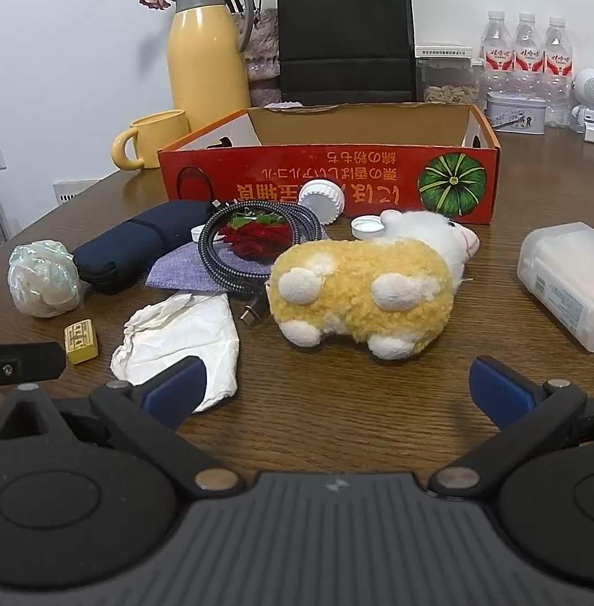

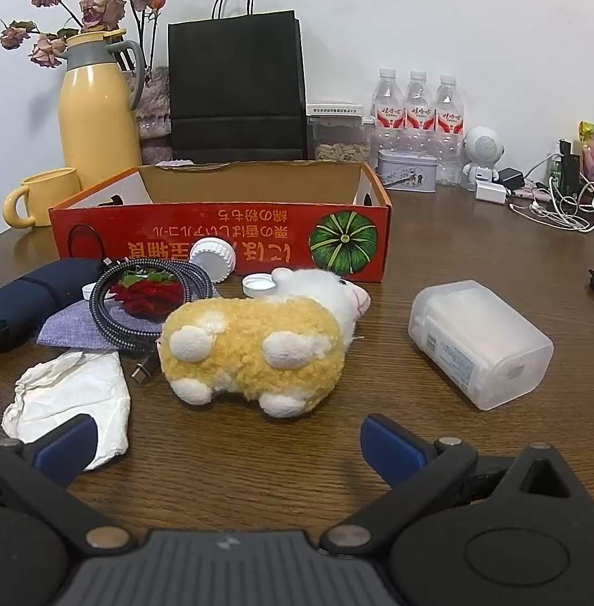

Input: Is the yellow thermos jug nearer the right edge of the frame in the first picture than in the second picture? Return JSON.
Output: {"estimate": "yes"}
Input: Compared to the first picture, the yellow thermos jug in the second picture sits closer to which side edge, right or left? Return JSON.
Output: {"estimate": "left"}
